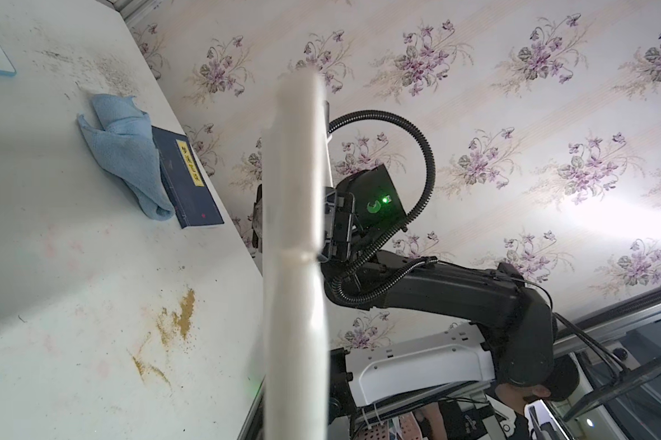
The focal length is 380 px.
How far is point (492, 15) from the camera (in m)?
0.737
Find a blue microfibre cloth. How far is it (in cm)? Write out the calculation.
Pixel: (122, 146)
Opposite edges: (102, 167), (156, 148)
Span in the image = √((156 − 102)² + (167 − 148)²) = 57 px
Real span ≈ 7.8 cm
Distance = focal length × real span / span in the image = 380 × 7.8 / 57 = 52.0 cm
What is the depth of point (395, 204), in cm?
43.4
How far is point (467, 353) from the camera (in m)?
0.506
